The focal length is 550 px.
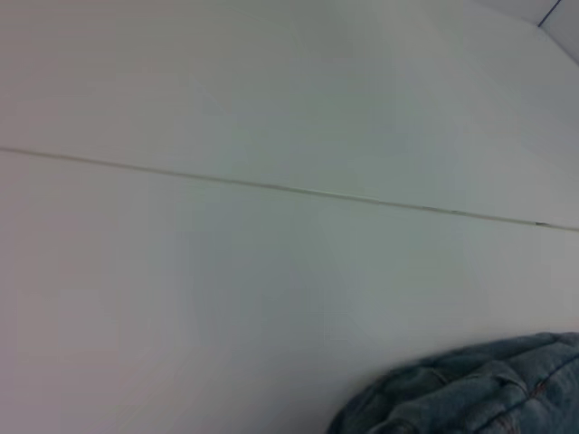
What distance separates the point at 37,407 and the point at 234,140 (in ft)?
0.73

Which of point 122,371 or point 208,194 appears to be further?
point 208,194

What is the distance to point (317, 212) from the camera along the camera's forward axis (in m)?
0.37

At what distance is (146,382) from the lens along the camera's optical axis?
0.783 ft

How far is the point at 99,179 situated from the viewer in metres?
0.31

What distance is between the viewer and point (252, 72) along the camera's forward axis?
461mm

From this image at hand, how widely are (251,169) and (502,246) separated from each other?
213 mm

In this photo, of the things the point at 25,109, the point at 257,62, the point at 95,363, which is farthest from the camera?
the point at 257,62

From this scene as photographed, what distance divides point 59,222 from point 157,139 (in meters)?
0.10

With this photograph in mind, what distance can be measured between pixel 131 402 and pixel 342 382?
0.11m

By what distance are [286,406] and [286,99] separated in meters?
0.27

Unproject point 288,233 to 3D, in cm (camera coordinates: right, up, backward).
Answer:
(0.3, -0.8, -34.0)

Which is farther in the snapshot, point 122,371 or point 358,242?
point 358,242

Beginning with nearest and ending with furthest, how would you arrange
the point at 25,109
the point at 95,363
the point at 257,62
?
1. the point at 95,363
2. the point at 25,109
3. the point at 257,62

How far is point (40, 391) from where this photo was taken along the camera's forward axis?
0.22 metres

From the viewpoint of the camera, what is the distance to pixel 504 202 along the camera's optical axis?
0.49 m

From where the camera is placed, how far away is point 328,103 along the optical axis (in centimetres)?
47.9

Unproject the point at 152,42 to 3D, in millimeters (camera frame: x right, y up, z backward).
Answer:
(-101, 138, -429)

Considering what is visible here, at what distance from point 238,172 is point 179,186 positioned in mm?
48

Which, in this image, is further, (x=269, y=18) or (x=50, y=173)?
(x=269, y=18)

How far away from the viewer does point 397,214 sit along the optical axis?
40.6 cm

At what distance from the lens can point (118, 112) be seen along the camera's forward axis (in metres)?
0.35

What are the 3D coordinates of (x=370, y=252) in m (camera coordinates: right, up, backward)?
(0.057, -0.021, -0.361)
